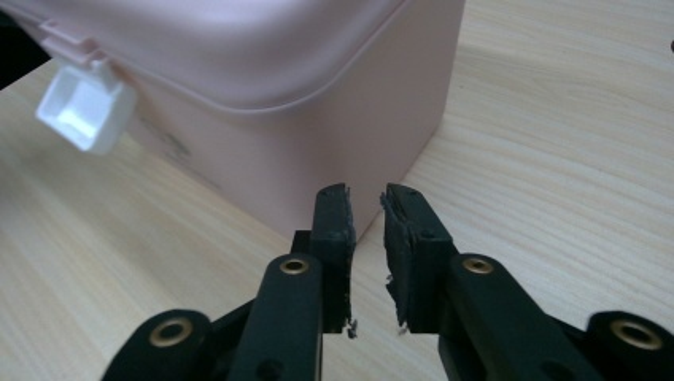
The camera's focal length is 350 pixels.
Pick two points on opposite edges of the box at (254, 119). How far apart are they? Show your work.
True span ≈ 22.5 cm
Opposite edges: (40, 119), (441, 119)
Span in the image = 441 − 40 = 401 px
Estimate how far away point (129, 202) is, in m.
0.251
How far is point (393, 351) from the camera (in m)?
0.174
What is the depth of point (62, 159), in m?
0.286
